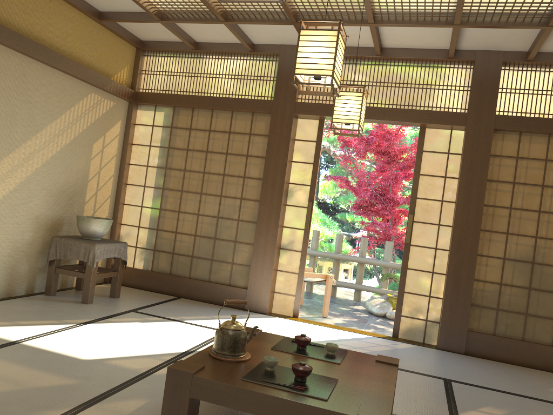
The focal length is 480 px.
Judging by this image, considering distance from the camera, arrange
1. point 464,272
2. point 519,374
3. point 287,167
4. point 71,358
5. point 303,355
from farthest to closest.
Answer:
1. point 287,167
2. point 464,272
3. point 519,374
4. point 71,358
5. point 303,355

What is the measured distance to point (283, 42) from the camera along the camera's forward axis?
5.30 metres

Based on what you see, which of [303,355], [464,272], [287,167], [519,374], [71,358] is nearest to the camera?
[303,355]

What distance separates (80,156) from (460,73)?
13.4ft

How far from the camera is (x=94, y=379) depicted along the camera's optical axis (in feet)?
9.24

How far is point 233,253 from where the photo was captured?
18.0 feet

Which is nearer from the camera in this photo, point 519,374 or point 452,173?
point 519,374

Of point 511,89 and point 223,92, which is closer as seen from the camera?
point 511,89

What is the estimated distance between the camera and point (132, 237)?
5883mm

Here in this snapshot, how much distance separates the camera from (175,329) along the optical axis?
4.14m

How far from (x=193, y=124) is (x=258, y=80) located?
0.94m

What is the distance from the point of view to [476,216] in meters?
4.69

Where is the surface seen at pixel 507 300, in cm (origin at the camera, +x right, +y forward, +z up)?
(225, 466, -90)

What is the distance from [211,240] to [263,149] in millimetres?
1204

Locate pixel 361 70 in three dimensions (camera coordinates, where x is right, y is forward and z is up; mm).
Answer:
(914, 5180, 1481)

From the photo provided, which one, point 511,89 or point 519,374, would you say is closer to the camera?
point 519,374

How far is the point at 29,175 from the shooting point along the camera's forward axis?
15.0 feet

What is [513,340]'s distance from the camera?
458 centimetres

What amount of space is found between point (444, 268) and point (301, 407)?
3362 millimetres

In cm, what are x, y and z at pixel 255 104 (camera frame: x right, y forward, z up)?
(-24, 541, 117)

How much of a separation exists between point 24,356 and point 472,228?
3962 mm

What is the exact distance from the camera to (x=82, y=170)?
526cm

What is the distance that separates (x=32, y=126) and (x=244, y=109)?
2.18 meters
